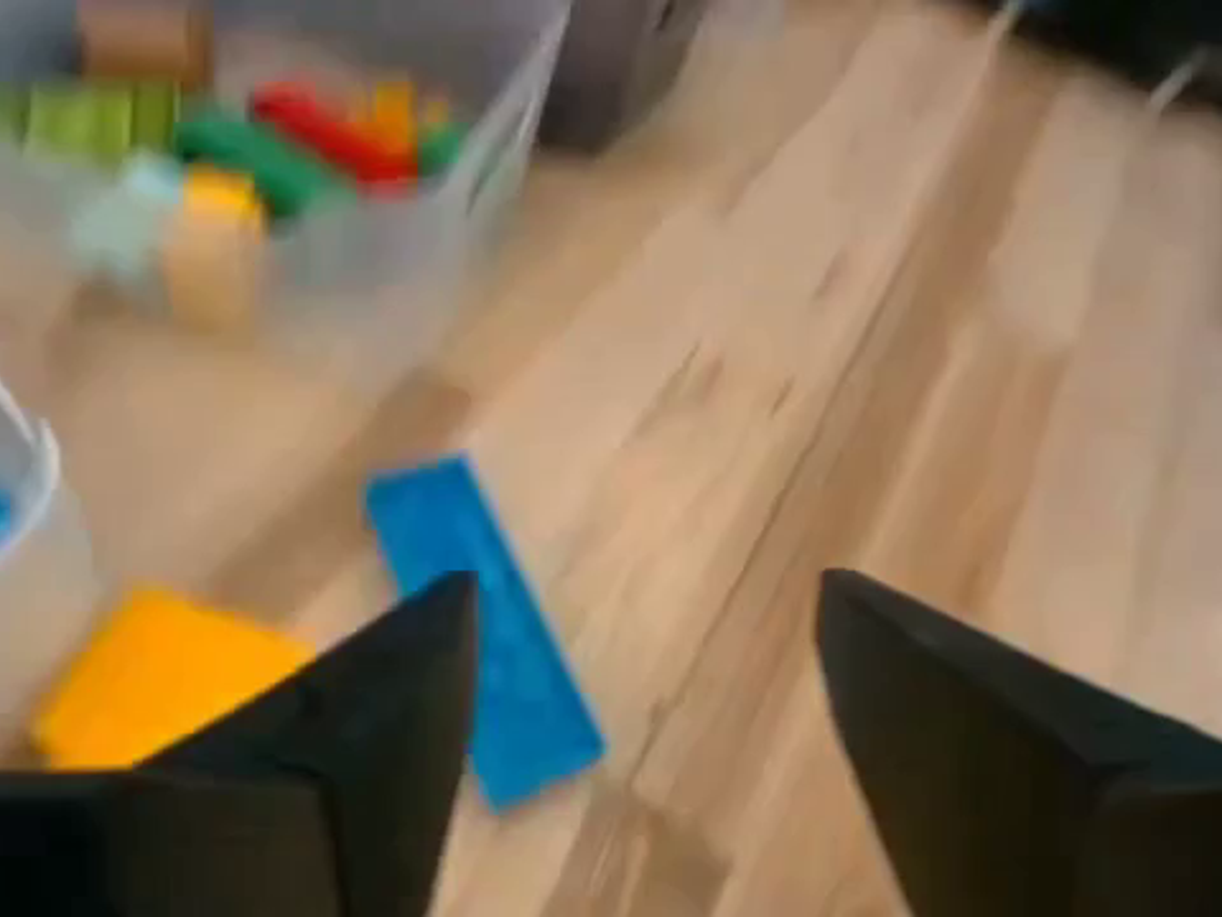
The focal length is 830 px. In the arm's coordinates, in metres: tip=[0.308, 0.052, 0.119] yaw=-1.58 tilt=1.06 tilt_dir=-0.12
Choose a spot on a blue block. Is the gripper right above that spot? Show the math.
Blue block: at (538, 737)
Spot straight below the gripper: (537, 862)
Offset right in the picture ≈ -0.002 m
Offset up in the picture ≈ 0.027 m
Picture right, in the arm's axes = (cos(yaw), sin(yaw)) = (cos(-1.58), sin(-1.58)) = (-0.009, -1.000)
Picture up, in the arm's axes = (-sin(yaw), cos(yaw)) = (1.000, -0.009)
Move = offset right · picture right + offset up · picture up = -0.002 · (-0.009, -1.000) + 0.027 · (1.000, -0.009) = (0.027, 0.002) m
New position = tip + move = (0.308, 0.052) + (0.027, 0.002) = (0.335, 0.054) m
Length of the move = √(0.027² + 0.002²) = 0.027 m
Lined up (within 0.02 m)? 0.027 ≥ 0.02, so no
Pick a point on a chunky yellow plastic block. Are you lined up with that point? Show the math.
Chunky yellow plastic block: at (182, 661)
Spot straight below the gripper: (537, 862)
Offset right in the picture ≈ -0.086 m
Offset up in the picture ≈ 0.029 m
Picture right, in the arm's axes = (cos(yaw), sin(yaw)) = (cos(-1.58), sin(-1.58)) = (-0.009, -1.000)
Picture up, in the arm's axes = (-sin(yaw), cos(yaw)) = (1.000, -0.009)
Move = offset right · picture right + offset up · picture up = -0.086 · (-0.009, -1.000) + 0.029 · (1.000, -0.009) = (0.030, 0.086) m
New position = tip + move = (0.308, 0.052) + (0.030, 0.086) = (0.338, 0.138) m
Length of the move = √(0.030² + 0.086²) = 0.091 m
Lined up (within 0.02 m)? 0.091 ≥ 0.02, so no
